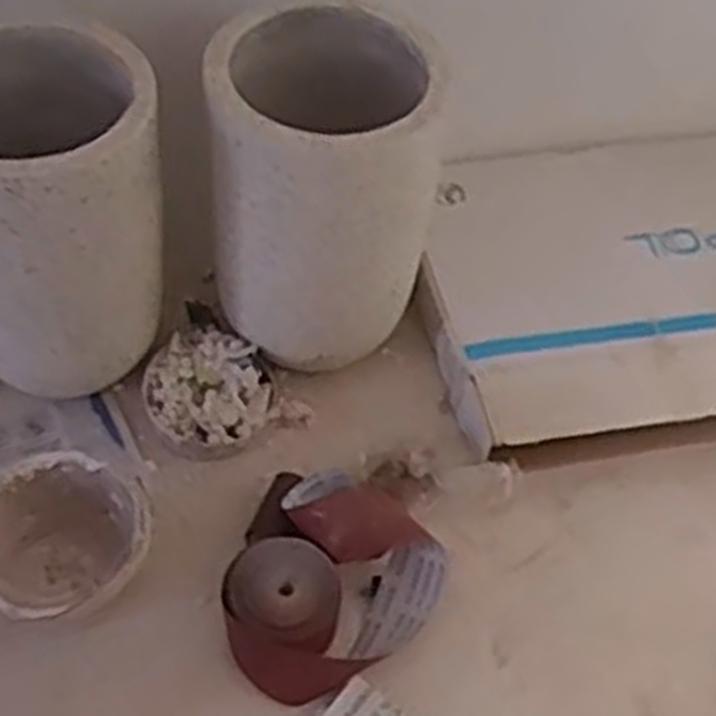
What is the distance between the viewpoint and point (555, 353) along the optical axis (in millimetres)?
1794

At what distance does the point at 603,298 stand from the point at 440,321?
355mm

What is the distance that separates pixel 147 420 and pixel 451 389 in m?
0.505

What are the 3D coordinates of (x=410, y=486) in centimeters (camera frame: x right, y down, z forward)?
(7.8, 19.3, 170.0)

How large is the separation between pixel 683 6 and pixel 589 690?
40.59 inches

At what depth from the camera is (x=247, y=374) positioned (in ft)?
5.746

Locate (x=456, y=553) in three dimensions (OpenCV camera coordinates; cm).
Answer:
(14.5, 28.9, 167.1)

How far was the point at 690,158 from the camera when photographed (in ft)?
6.558

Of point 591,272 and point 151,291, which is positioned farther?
point 591,272

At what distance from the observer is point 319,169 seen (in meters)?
1.470

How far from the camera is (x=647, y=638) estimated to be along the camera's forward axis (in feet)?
5.500

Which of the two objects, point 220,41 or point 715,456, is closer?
point 220,41

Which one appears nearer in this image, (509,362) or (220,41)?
(220,41)

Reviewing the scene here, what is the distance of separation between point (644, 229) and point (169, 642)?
105.1 cm

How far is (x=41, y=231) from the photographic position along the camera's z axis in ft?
4.745

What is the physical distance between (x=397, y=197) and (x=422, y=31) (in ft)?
0.747

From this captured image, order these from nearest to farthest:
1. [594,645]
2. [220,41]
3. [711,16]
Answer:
[220,41]
[594,645]
[711,16]

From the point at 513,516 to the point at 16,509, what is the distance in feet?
2.407

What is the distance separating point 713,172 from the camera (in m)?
2.003

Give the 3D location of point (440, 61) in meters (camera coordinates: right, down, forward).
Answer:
(0.105, -0.380, 1.485)

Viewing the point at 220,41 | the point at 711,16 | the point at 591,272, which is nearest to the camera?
the point at 220,41

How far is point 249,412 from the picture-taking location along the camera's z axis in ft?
5.688

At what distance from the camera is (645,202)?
1.968 meters
